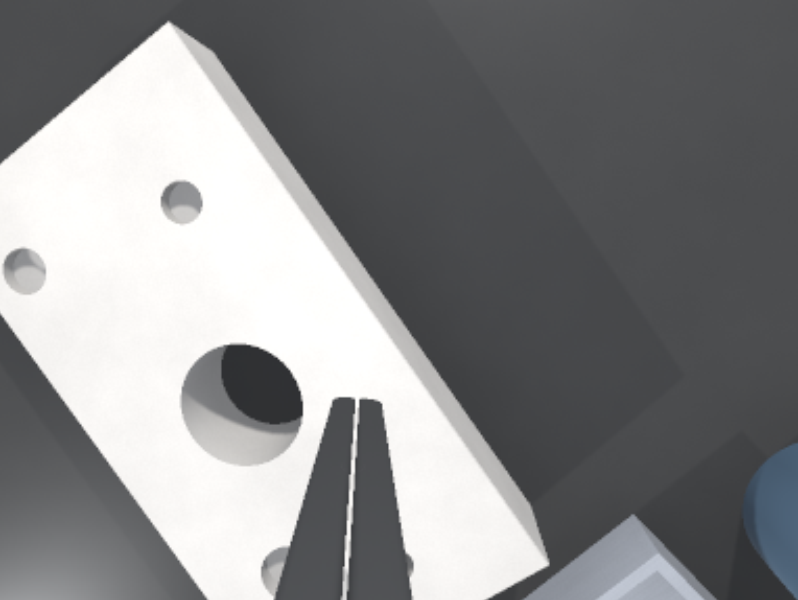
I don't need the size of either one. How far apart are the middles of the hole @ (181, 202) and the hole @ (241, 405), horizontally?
72 millimetres
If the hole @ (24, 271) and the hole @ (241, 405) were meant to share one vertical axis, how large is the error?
91 millimetres
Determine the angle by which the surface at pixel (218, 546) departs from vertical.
90°
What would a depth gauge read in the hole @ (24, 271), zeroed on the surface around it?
6 millimetres
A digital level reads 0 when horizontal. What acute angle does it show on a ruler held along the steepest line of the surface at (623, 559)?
90°
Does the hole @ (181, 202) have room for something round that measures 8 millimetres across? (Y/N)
Y
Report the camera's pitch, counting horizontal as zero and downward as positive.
80°
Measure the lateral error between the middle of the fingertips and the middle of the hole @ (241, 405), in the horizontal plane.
52 millimetres
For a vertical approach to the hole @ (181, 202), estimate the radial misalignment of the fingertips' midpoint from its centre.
83 millimetres
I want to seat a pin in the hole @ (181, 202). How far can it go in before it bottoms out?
7 millimetres
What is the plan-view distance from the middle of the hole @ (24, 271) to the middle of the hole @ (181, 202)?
64 millimetres
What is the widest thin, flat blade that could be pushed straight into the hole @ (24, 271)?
17 millimetres
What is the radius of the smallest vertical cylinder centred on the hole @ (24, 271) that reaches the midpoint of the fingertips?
128 millimetres
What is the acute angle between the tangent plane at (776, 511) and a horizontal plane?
88°
